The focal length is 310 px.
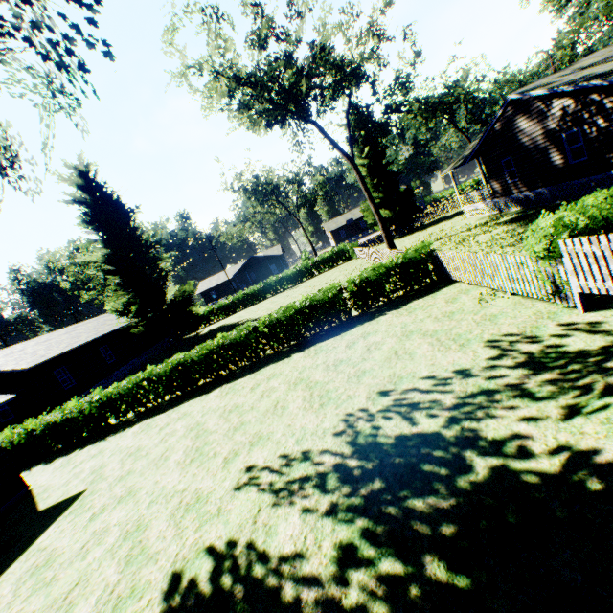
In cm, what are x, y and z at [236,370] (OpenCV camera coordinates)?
(-346, 313, 1508)

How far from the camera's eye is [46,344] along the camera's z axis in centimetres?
2461

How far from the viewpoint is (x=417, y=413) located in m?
6.30

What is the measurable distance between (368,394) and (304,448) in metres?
2.10

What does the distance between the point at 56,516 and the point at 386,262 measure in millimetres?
14425

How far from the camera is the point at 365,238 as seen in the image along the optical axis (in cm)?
6225

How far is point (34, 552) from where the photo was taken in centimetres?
777

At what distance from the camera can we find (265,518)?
5469 mm

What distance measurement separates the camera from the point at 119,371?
2805 cm

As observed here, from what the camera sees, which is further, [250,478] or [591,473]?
[250,478]

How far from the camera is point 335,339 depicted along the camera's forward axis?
1280 cm

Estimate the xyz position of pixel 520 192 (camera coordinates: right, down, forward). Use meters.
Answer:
(14.24, -7.55, 20.39)

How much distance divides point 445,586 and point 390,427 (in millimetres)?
2919

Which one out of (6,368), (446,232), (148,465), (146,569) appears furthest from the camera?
(446,232)

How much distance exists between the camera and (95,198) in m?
28.5

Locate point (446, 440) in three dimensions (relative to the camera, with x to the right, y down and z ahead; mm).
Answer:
(2436, 2319, 5320)

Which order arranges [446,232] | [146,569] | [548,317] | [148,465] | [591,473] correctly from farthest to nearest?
[446,232], [148,465], [548,317], [146,569], [591,473]

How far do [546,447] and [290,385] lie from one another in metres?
7.27

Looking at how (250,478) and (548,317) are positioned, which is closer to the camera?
(250,478)

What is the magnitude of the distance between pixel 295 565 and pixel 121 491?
22.5 feet

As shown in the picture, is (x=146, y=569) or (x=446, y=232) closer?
(x=146, y=569)

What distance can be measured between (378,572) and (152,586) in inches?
157

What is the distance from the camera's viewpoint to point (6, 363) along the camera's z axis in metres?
20.4
